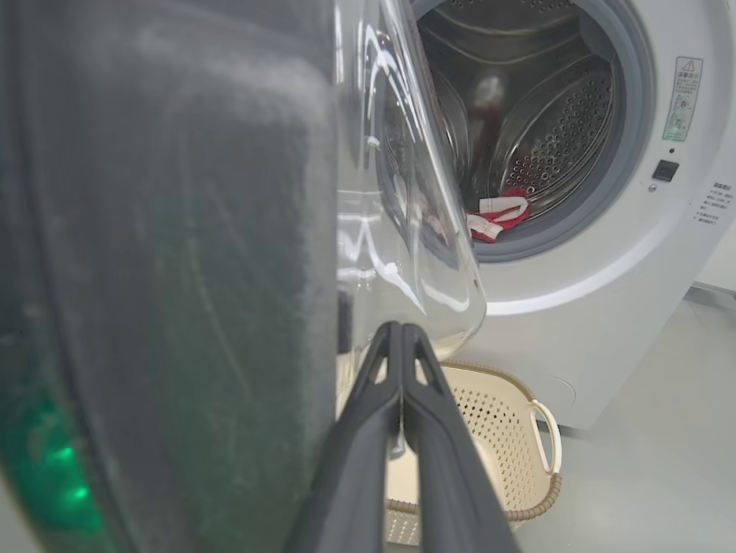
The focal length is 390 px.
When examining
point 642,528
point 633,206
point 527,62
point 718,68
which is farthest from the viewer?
point 527,62

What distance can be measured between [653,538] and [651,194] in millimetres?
468

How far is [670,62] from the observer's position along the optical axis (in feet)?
1.058

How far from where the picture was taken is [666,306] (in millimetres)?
438

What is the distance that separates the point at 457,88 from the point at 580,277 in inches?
15.08

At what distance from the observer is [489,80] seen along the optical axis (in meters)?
0.624

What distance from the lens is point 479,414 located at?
1.881 feet

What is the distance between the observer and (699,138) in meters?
0.347

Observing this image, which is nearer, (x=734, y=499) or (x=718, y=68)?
(x=718, y=68)

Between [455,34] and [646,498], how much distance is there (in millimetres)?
767

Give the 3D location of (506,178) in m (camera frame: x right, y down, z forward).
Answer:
(0.258, -0.180, 0.700)

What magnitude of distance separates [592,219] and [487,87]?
0.335 metres

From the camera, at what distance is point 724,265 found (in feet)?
3.024

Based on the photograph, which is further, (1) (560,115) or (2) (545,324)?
(1) (560,115)

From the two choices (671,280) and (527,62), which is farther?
(527,62)

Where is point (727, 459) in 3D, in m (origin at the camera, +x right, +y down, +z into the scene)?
(0.626, 0.321, 0.605)

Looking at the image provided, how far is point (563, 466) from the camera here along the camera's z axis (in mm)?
569

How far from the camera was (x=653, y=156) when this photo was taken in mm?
371

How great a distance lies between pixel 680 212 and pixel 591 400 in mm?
309

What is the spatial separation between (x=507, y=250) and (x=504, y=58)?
13.55 inches

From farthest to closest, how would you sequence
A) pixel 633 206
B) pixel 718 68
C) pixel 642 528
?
1. pixel 642 528
2. pixel 633 206
3. pixel 718 68

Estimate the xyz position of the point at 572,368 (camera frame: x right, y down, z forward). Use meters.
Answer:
(0.290, 0.133, 0.529)

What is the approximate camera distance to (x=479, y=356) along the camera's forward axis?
559 mm
